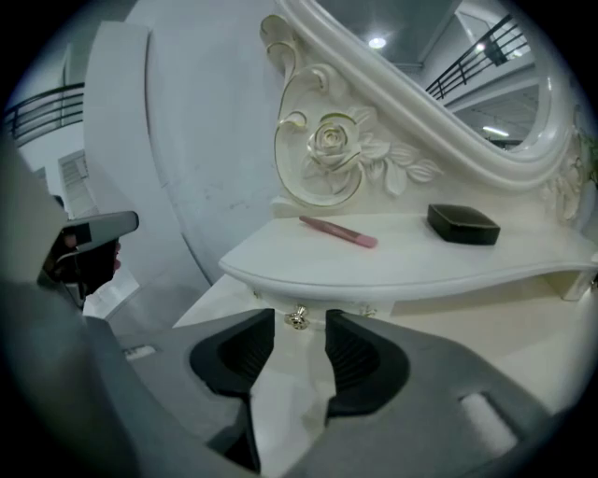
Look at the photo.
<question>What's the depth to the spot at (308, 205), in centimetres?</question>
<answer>Depth: 20.1 centimetres.</answer>
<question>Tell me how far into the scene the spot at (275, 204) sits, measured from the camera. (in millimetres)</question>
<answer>About 226 millimetres.</answer>
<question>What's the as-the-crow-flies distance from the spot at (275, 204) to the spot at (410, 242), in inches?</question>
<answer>Best guess: 7.6 inches.</answer>
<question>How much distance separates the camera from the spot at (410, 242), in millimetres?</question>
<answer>Maybe 110 millimetres.</answer>
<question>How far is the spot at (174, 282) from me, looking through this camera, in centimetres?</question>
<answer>Approximately 43.1 centimetres.</answer>
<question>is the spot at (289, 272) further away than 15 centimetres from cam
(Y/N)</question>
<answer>N</answer>
